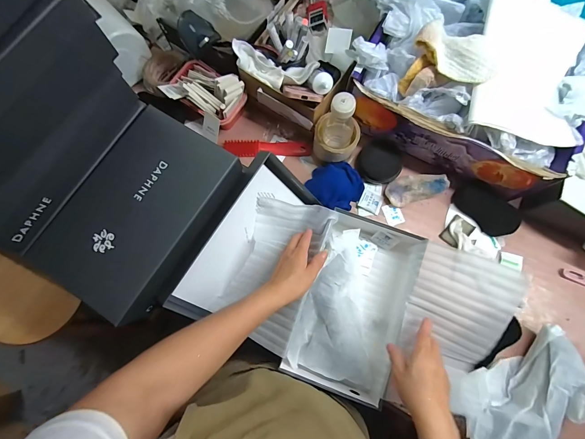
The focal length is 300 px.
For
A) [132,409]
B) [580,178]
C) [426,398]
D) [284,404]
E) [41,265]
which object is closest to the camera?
[132,409]

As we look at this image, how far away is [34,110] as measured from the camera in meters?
0.356

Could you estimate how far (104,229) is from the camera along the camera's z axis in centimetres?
45.3

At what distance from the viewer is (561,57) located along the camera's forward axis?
545mm

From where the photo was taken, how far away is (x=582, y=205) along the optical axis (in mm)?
632

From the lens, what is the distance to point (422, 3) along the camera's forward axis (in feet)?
1.735

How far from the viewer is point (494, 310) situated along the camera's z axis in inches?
20.18

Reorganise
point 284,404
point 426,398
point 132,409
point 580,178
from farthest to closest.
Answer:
point 580,178
point 426,398
point 284,404
point 132,409

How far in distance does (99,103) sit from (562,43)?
0.763 m

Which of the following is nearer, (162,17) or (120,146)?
(120,146)

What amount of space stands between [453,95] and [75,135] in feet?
1.891

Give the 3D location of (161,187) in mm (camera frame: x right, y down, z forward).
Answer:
(-202, -49, 471)

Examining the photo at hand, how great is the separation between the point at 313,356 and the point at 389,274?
0.215 meters

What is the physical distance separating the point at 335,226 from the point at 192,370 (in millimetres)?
335

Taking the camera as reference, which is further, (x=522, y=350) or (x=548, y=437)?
(x=522, y=350)

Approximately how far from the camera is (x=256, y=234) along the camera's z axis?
0.578m

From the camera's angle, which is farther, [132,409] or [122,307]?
[122,307]

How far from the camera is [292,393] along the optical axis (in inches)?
15.74

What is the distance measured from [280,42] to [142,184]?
39.2 cm

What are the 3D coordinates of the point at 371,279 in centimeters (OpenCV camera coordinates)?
(15.9, 12.0, 61.0)

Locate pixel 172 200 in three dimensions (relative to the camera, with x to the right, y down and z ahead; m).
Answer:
(-0.182, -0.029, 0.464)

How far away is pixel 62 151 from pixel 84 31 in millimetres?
159

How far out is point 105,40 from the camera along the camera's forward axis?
0.385 m
